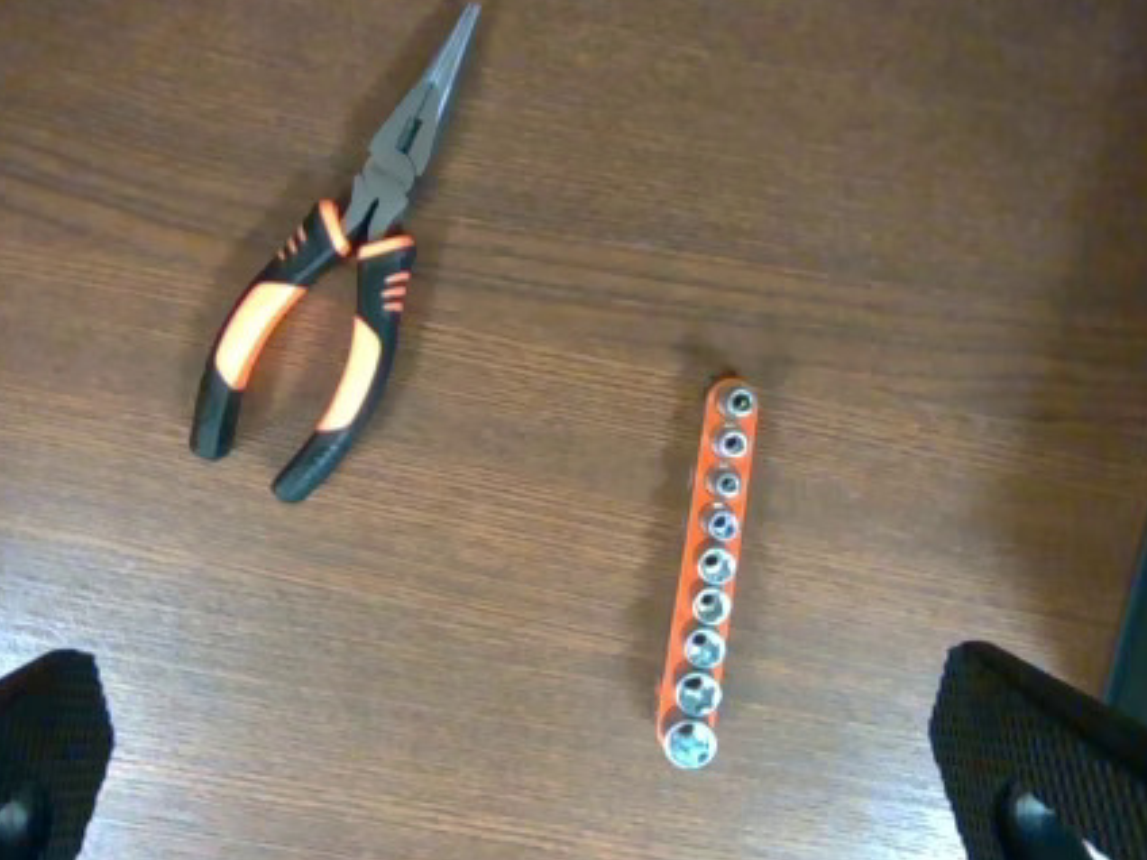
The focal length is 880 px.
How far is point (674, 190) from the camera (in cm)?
28.4
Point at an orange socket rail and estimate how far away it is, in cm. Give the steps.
Pixel: (691, 690)
Edges: (680, 767), (732, 378)
Size in the image = sqrt((732 - 680)**2 + (767 - 378)**2) = 392 px
Actual size ~ 12.1 cm
Depth = focal length * actual size / size in the image = 880 * 12.1 / 392 = 27.2 cm
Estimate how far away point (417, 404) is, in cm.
28.8
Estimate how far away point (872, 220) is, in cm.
28.3
